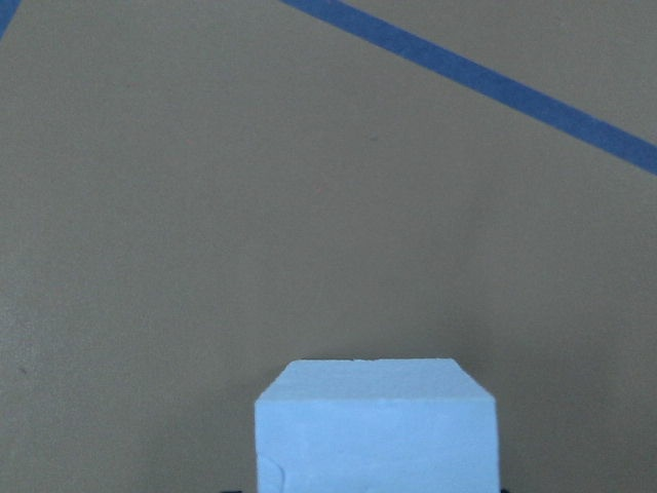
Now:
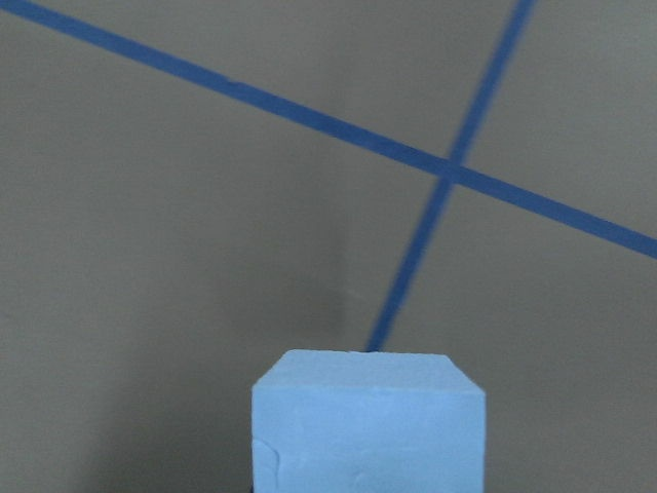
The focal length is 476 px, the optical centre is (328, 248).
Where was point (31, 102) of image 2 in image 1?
[385, 166]
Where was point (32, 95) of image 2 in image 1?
[387, 155]
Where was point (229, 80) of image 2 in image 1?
out of view
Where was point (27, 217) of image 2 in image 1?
[363, 333]
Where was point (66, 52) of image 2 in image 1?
[444, 100]
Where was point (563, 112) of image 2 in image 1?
out of view
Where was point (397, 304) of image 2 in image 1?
out of view
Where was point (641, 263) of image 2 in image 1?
out of view
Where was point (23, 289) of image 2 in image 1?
hidden
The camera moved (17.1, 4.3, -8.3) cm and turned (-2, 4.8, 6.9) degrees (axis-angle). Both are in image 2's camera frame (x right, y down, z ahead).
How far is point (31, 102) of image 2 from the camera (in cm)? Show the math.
Same point in image 1: (385, 166)
Lens distortion: small
Without the rotation = (385, 166) rotated by (2, -4.8, -6.9) degrees = (334, 145)
Parallax in x = 334 - 31 = 303 px
Pixels from centre = 334 - 328 = 6 px
Depth = (focal length * move right - pixels from centre * move ahead) / parallax = (476 * 17.1 - 6 * (-8.3)) / 303 = (8139.6 - (-49.8)) / 303 = 8189.4 / 303 = 27.0 cm
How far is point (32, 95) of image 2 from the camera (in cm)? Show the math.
Same point in image 1: (387, 155)
Lens distortion: small
Without the rotation = (387, 155) rotated by (2, -4.8, -6.9) degrees = (335, 134)
Parallax in x = 335 - 32 = 303 px
Pixels from centre = 335 - 328 = 7 px
Depth = (focal length * move right - pixels from centre * move ahead) / parallax = (476 * 17.1 - 7 * (-8.3)) / 303 = (8139.6 - (-58.1)) / 303 = 8197.7 / 303 = 27.1 cm
